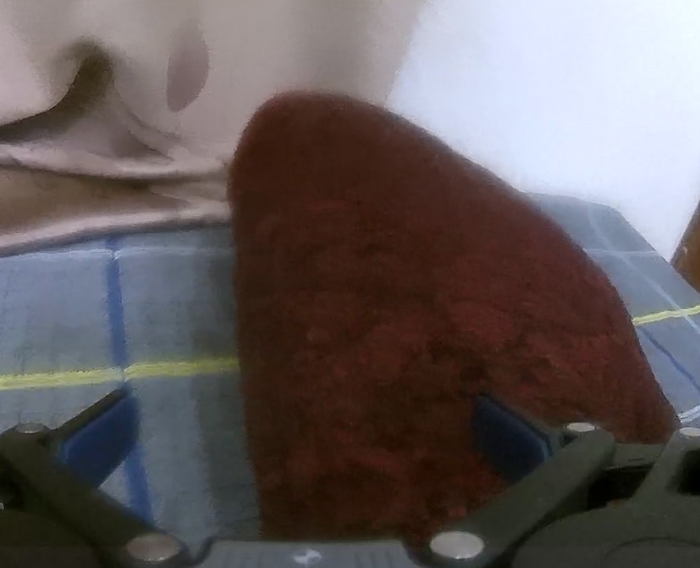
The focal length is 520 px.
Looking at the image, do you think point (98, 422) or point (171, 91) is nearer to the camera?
point (98, 422)

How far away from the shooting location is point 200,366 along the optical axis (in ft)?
0.826

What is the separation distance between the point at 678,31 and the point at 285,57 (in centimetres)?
50.4

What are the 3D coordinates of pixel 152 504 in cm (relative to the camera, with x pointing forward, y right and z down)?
(18.2, -7.7, 8.9)

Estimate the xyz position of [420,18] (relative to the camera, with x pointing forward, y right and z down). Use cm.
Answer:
(39.9, 6.4, -22.7)

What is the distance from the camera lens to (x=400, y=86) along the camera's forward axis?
1.455 ft

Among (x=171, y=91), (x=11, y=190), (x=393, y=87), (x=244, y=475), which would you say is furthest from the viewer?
(x=393, y=87)

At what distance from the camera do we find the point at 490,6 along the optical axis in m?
0.420

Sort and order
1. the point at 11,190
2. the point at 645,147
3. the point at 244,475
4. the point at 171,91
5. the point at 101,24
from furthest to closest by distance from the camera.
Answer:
the point at 645,147, the point at 171,91, the point at 11,190, the point at 101,24, the point at 244,475

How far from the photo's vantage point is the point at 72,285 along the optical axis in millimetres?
270

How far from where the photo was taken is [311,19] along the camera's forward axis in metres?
0.369

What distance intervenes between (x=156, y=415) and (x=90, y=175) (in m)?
0.219

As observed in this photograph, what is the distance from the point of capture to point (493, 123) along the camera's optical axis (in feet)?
1.637

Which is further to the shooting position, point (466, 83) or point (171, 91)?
point (466, 83)

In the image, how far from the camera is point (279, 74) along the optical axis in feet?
1.288

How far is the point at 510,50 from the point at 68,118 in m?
0.405

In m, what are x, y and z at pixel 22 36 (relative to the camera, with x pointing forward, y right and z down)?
(0.274, -0.224, -0.172)

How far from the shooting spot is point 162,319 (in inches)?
10.63

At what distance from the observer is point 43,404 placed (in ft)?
0.659

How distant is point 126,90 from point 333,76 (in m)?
0.166

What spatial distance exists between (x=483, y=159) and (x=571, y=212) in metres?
0.132

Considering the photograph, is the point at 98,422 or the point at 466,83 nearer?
the point at 98,422

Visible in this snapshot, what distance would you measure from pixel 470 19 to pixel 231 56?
0.222m
